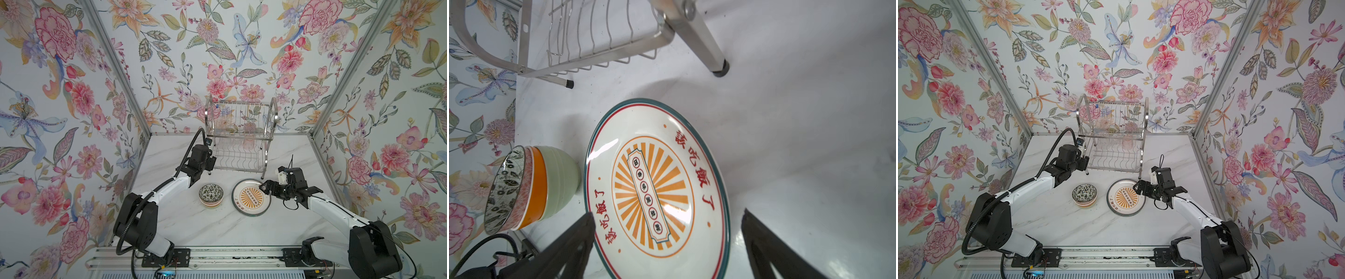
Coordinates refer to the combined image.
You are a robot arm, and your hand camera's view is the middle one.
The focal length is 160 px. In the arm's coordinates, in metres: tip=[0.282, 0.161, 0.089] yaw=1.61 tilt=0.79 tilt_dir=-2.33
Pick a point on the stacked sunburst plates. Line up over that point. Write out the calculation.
Stacked sunburst plates: at (657, 188)
Where the gripper would land: (697, 197)
Error right in the picture ≈ -0.051 m
Error up in the picture ≈ -0.002 m
Picture right, in the arm's axes = (cos(yaw), sin(yaw)) = (cos(1.61), sin(1.61)) = (-0.039, 0.999)
Picture up, in the arm's axes = (-sin(yaw), cos(yaw)) = (-0.999, -0.039)
Move = error right × picture right + error up × picture up = -0.051 × (-0.039, 0.999) + (-0.002) × (-0.999, -0.039) = (0.004, -0.051) m
Goal = tip + move = (0.282, 0.161) + (0.004, -0.051) = (0.286, 0.110) m
Length of the move = √(0.004² + (-0.051)²) = 0.051 m
Lined up before the move (within 0.02 m)? 0.051 ≥ 0.02, so no
